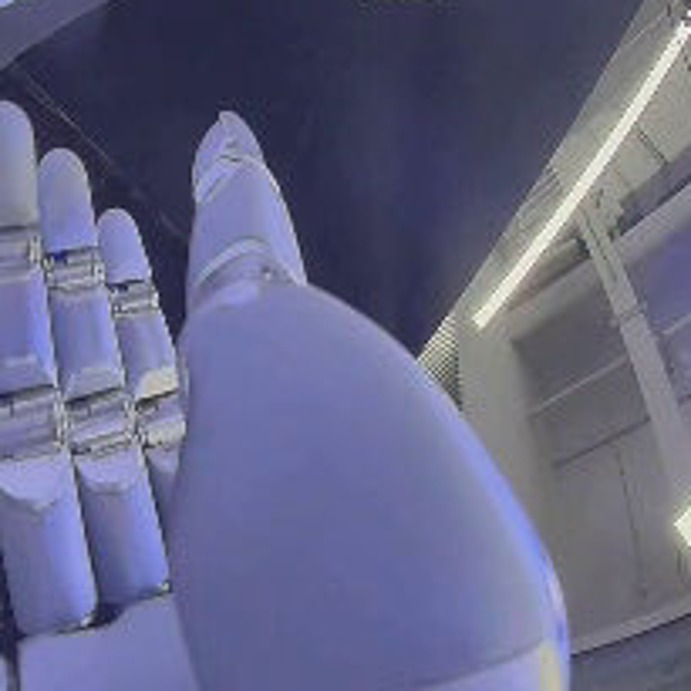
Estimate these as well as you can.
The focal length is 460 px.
The depth of point 85,112 is 2.9 ft.
The straight-line distance between point 517,129 and point 632,187 is 7.9 ft.
Looking at point 632,187 and point 598,493, the one further back is point 632,187.
Straight-line distance, point 655,244 to point 449,294: 6.8 ft.
The range from the camera to point 541,25 is 3.5 ft.
Relative to the camera, point 517,129 sits at a depth of 3.8 ft.
Between point 655,244 and point 449,294, the one more in the foreground is point 449,294.
Point 541,25 and point 598,493 sit about 6.5 ft from each other.
